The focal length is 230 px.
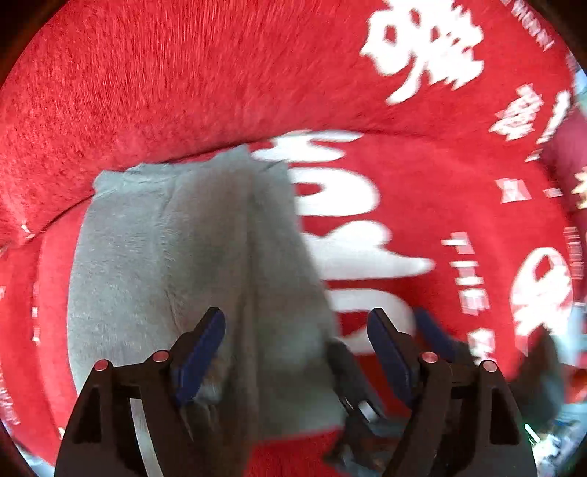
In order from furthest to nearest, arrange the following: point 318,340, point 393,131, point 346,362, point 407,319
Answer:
point 393,131
point 407,319
point 318,340
point 346,362

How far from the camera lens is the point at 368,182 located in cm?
24.2

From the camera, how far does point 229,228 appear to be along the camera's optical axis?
19.2 cm

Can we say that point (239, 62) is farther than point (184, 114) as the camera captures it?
No

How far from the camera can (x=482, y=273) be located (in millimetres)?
210

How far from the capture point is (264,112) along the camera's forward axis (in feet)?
0.62

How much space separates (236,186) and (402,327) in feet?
0.67

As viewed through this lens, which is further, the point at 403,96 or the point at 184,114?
the point at 403,96

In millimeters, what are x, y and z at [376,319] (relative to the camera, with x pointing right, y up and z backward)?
(41, -35, -105)

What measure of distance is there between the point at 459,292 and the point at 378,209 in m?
0.13

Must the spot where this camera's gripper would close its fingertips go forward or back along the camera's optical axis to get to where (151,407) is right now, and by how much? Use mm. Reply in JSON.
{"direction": "back", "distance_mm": 85}

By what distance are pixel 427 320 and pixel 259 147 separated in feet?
0.85

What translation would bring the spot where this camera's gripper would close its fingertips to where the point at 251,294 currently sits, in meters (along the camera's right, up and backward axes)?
(-0.034, -0.001, -0.042)

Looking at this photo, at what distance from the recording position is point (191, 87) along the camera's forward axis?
0.456 feet

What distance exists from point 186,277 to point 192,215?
2.28 inches

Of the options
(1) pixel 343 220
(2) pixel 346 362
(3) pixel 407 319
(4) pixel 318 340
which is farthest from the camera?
(1) pixel 343 220

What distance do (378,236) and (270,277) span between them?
11.4cm

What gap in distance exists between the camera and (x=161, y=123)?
159 mm

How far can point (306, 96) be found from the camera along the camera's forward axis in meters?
0.18

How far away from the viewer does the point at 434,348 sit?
0.15 metres

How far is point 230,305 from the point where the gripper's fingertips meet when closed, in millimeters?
62

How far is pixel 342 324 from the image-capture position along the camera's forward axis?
0.593ft

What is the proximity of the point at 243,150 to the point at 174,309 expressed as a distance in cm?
17.4

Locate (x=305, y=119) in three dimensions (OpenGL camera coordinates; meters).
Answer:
(0.011, 0.139, -0.215)

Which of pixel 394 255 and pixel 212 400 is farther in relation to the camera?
pixel 394 255

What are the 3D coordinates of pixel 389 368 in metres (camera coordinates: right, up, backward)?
(0.040, -0.051, -0.082)

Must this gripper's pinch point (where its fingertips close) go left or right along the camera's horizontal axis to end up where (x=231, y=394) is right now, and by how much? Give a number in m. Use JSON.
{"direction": "left", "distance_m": 0.046}
